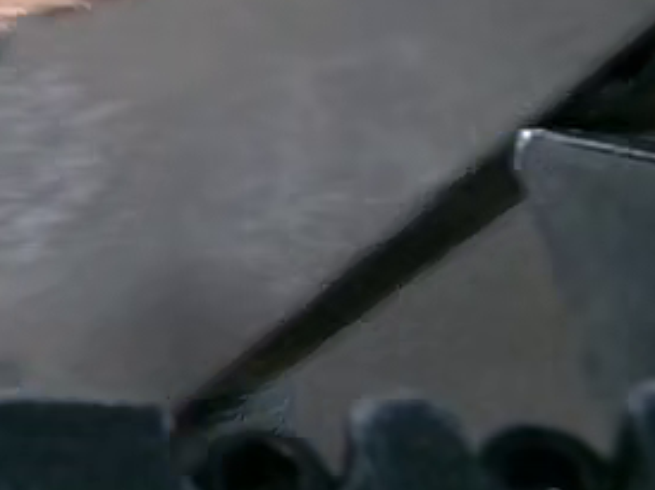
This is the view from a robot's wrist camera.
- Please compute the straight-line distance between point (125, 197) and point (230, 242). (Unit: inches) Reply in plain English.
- The distance is about 0.7 inches.
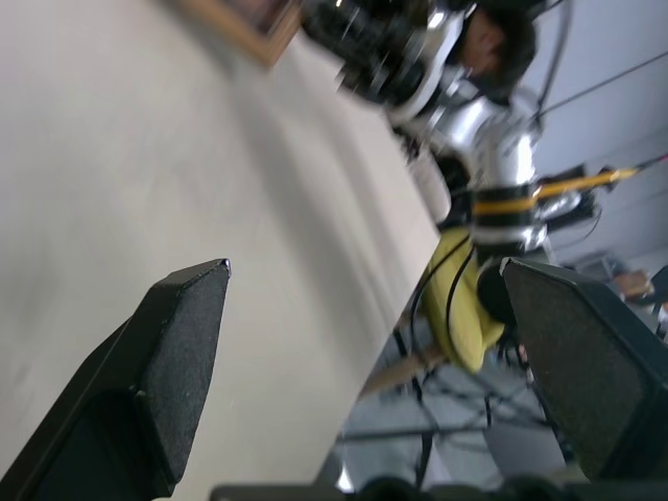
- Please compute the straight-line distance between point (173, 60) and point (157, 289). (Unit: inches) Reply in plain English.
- The distance is about 10.2 inches.
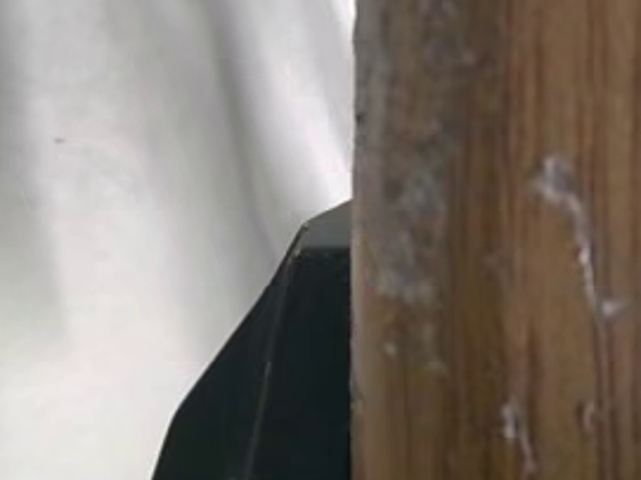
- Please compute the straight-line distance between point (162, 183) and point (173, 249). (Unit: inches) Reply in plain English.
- The distance is about 0.7 inches.
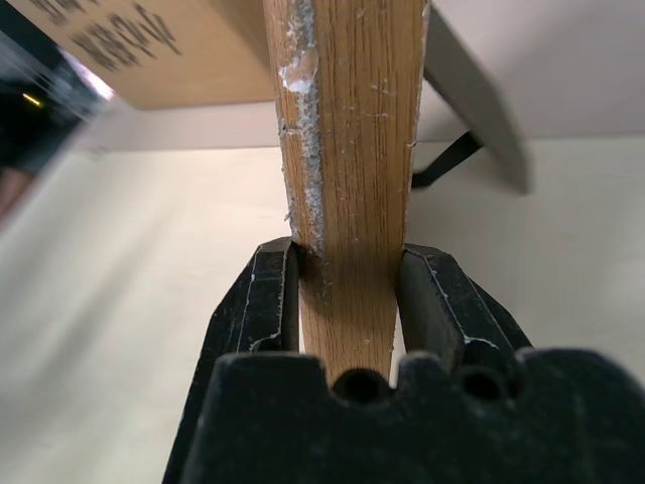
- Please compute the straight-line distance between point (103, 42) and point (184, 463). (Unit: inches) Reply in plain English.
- The distance is about 17.0 inches.
